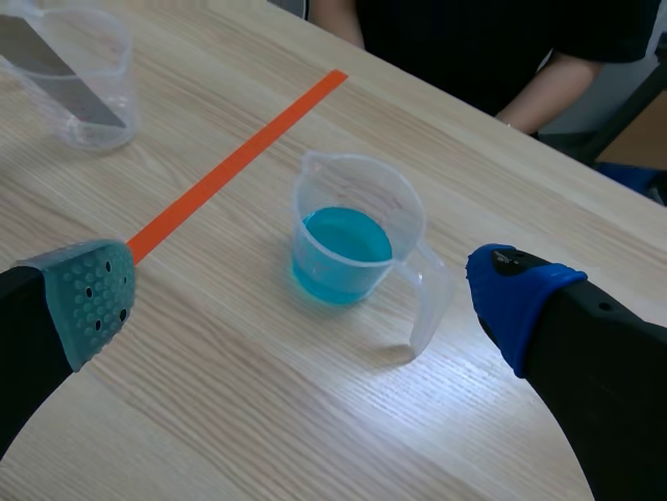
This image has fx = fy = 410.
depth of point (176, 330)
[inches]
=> 11.6 in
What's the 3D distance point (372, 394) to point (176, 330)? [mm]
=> 150 mm
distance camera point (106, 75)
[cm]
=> 30.2 cm
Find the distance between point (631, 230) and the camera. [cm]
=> 44.2 cm
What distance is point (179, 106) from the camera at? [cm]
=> 41.5 cm
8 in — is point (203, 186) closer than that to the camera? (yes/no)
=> No
